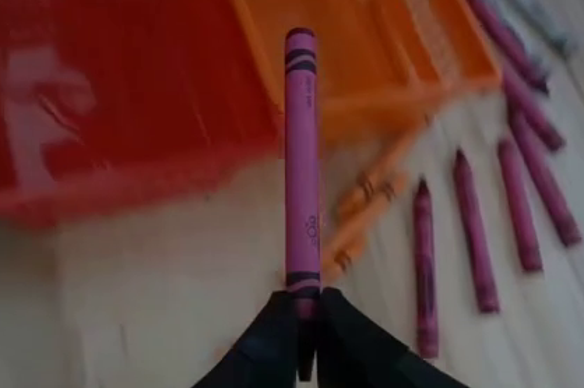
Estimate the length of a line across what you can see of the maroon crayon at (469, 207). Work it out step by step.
True span ≈ 9.0 cm
Opposite edges: (458, 148), (490, 311)
Span in the image = √((490 - 458)² + (311 - 148)²) = 166 px
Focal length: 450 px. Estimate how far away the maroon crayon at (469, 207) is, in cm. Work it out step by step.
Distance from the camera = focal length · true span / span in the image = 450 · 9.0 / 166 = 24.4 cm
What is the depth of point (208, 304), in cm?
19.1
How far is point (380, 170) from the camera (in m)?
0.232
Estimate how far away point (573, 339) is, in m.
0.229
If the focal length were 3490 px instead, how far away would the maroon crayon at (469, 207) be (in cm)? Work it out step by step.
Distance from the camera = focal length · true span / span in the image = 3490 · 9.0 / 166 = 189.2 cm
